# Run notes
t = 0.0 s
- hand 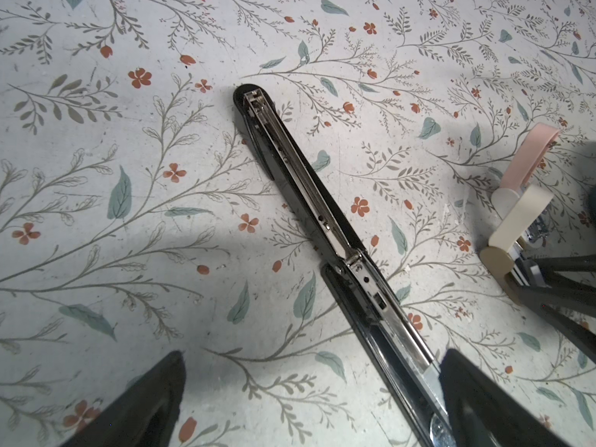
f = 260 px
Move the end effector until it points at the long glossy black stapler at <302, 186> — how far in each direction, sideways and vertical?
Left 0.5 centimetres, then up 2.3 centimetres.

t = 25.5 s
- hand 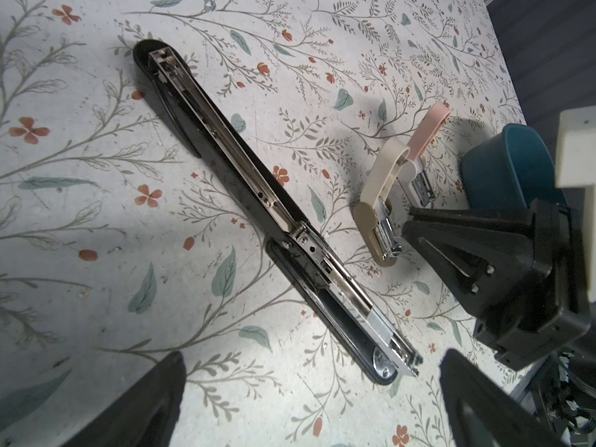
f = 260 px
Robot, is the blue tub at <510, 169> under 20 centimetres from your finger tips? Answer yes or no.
No.

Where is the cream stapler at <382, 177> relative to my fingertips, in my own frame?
Right 5.8 centimetres, then up 2.1 centimetres, then forward 13.7 centimetres.

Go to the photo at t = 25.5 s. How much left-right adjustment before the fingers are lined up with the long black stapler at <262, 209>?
Left 3.1 centimetres.

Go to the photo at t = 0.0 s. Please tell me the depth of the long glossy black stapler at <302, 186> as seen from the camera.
18.3 centimetres.

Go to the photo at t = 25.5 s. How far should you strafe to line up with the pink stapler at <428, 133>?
Right 11.6 centimetres.

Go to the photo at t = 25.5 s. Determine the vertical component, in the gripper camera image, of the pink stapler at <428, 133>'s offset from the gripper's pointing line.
Up 4.2 centimetres.

